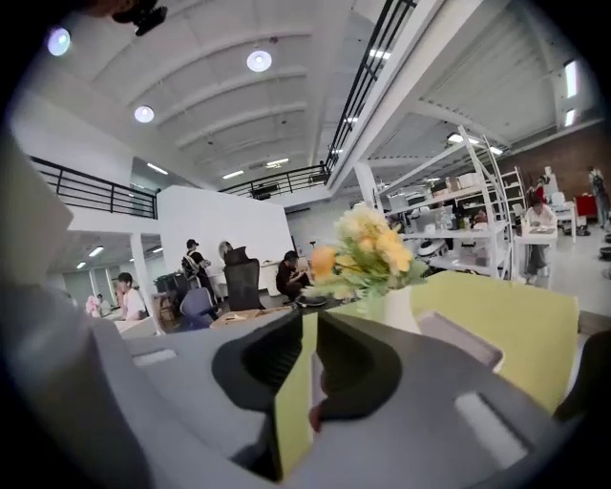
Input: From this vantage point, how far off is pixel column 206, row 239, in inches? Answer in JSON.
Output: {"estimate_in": 129.3}
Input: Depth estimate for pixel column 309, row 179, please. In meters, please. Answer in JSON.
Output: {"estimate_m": 5.516}
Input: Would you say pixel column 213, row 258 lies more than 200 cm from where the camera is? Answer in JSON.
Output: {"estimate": true}
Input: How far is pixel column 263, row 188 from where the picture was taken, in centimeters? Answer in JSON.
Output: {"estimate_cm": 525.8}
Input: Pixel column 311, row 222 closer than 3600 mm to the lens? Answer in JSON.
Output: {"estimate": false}
